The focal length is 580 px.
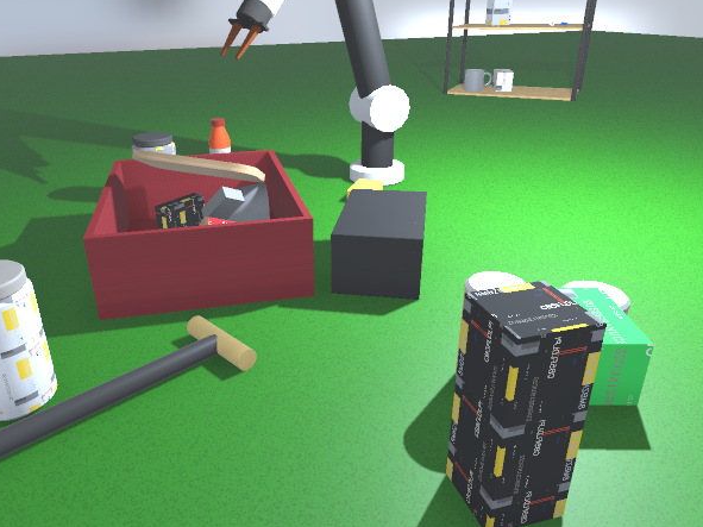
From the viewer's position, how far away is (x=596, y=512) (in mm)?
500

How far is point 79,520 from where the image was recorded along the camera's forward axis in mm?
472

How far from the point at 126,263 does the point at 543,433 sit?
0.549 m

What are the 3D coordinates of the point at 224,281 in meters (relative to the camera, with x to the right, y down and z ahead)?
(-0.178, 0.025, 0.794)

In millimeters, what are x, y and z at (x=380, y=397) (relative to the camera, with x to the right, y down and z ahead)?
(30, 146, 631)

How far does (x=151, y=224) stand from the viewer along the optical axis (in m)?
1.091

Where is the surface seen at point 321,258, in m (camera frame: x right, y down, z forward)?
(-0.051, -0.008, 0.960)

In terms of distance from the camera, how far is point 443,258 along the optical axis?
964mm

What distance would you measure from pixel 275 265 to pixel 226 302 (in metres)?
0.087

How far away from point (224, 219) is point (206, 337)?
25.2cm

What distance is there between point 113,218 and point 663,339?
2.642ft

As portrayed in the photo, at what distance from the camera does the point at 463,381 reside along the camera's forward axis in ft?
1.565

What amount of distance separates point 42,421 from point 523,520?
452 millimetres

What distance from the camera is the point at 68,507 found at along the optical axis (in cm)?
48.4

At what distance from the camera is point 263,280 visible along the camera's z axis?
80.9cm

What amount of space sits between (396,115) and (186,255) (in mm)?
677

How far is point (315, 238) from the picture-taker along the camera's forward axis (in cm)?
103.9

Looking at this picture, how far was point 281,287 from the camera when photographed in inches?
32.34
